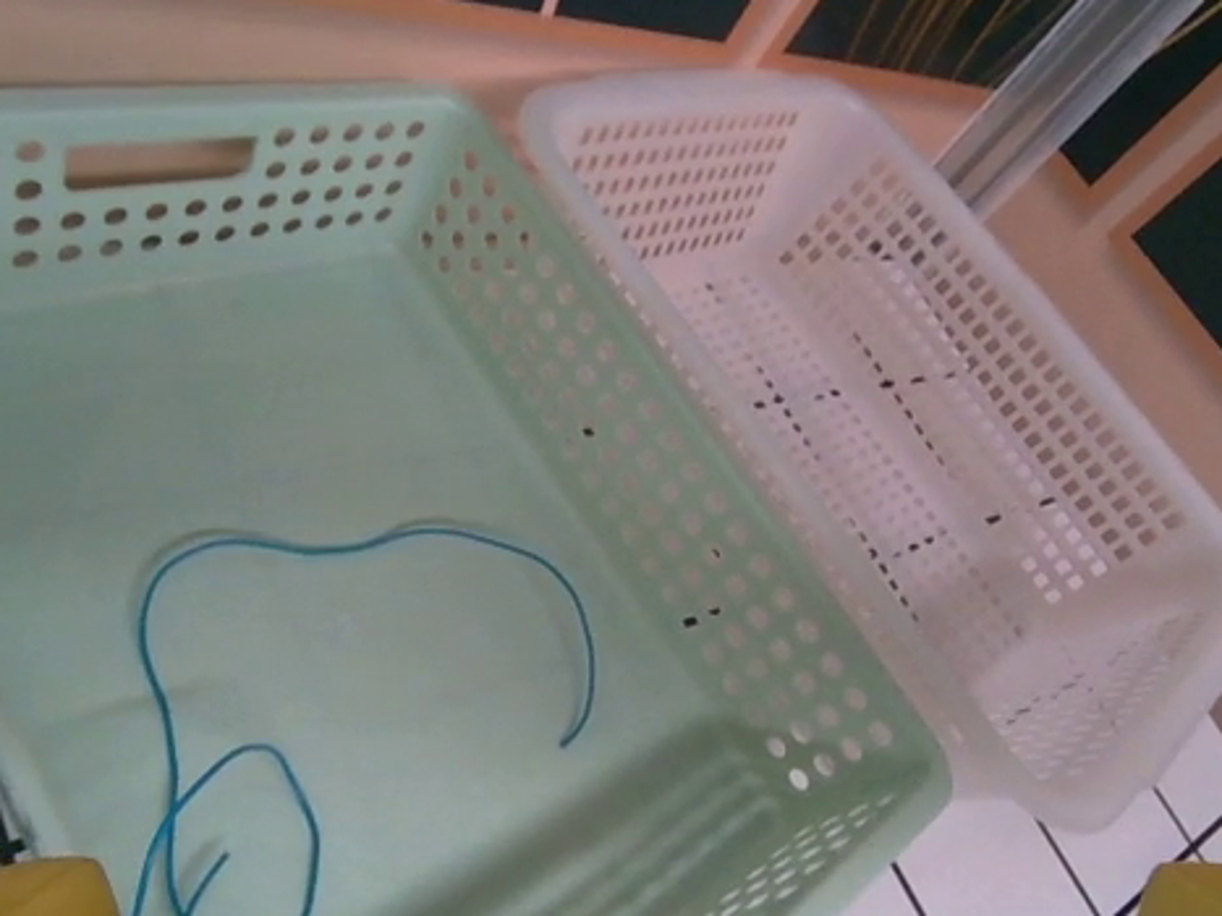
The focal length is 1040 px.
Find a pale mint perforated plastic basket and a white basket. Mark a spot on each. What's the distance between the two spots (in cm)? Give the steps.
Pale mint perforated plastic basket: at (346, 333), depth ≈ 43.1 cm
White basket: at (1040, 569), depth ≈ 56.0 cm
Gap across the image ≈ 35.8 cm
Depth gap = 56.0 - 43.1 = 12.9 cm
Total distance = sqrt(gap across the image^2 + depth gap^2) = sqrt(35.8^2 + 12.9^2) = 38.1 cm
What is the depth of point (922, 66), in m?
0.59
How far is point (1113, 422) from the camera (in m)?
0.52
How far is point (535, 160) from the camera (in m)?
0.40
